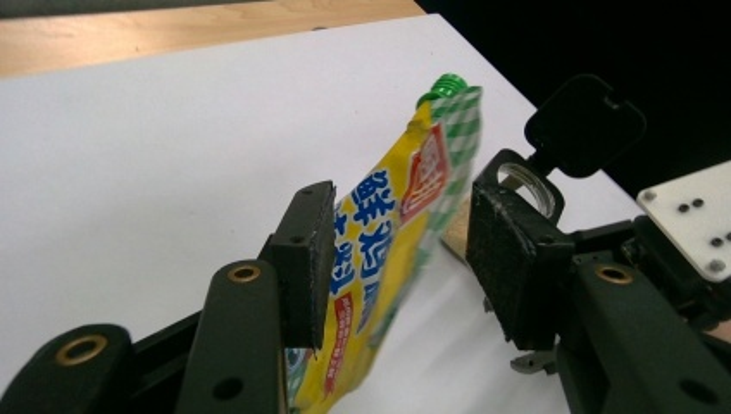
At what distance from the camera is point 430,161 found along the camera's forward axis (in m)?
0.15

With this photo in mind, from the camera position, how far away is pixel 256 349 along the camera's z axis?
0.06 metres

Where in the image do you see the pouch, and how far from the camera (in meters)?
(392, 233), 0.146 meters

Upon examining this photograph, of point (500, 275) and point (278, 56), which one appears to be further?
point (278, 56)

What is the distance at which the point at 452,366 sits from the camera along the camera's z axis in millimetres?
293

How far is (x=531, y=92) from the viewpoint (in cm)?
88.7

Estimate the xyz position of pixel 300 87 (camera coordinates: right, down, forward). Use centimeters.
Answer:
(-6.8, -12.7, 39.4)

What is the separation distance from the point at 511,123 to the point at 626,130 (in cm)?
23.6

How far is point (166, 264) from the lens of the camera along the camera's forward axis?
9.79 inches

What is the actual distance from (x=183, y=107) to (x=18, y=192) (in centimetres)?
13.1

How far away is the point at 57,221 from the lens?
0.24 meters

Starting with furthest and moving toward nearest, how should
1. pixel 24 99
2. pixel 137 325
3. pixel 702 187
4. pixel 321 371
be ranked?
1. pixel 24 99
2. pixel 137 325
3. pixel 702 187
4. pixel 321 371

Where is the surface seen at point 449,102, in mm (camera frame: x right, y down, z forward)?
(34, -42, 151)

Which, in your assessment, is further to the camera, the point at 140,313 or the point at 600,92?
the point at 600,92

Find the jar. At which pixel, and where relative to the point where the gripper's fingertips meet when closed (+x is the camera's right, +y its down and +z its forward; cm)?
[528,180], offset (13.6, -2.6, 22.2)

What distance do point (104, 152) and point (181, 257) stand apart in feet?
0.33

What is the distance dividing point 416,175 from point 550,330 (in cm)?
8.3

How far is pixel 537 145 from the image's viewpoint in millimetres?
337

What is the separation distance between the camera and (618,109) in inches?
11.59
